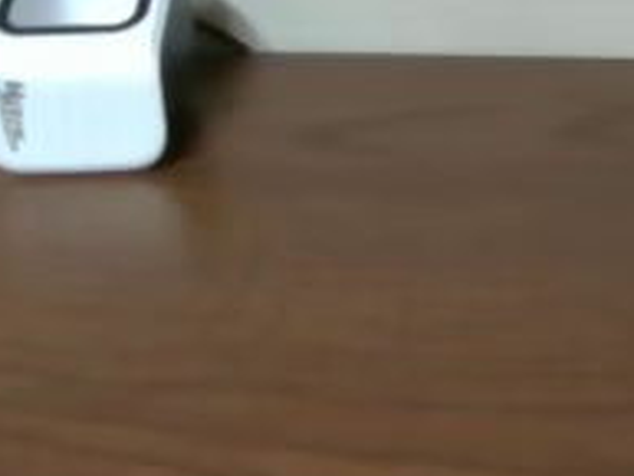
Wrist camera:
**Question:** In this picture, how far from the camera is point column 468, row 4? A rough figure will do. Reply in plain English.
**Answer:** The distance from the camera to point column 468, row 4 is 23 inches.

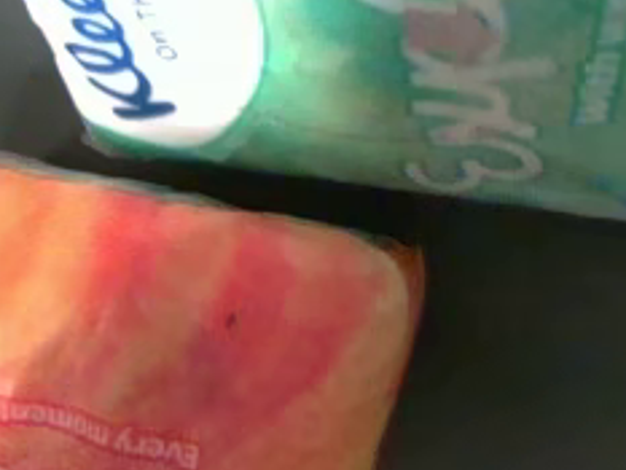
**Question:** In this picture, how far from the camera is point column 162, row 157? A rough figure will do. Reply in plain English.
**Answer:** The distance from the camera to point column 162, row 157 is 4 inches.

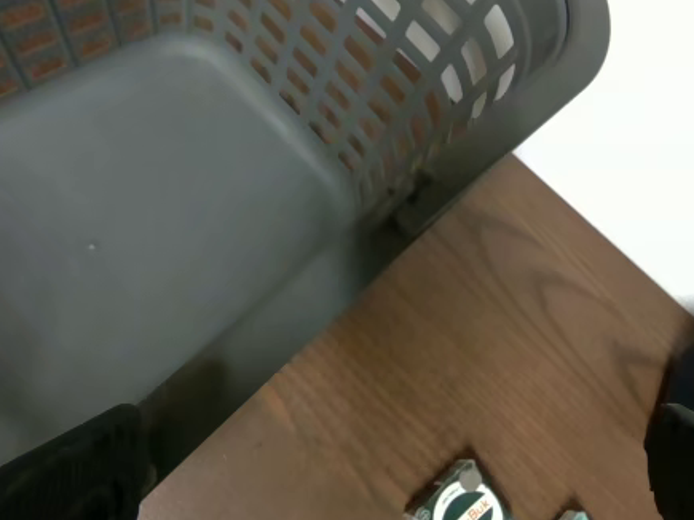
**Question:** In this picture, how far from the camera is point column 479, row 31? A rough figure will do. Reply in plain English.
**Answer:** The distance from the camera to point column 479, row 31 is 10 inches.

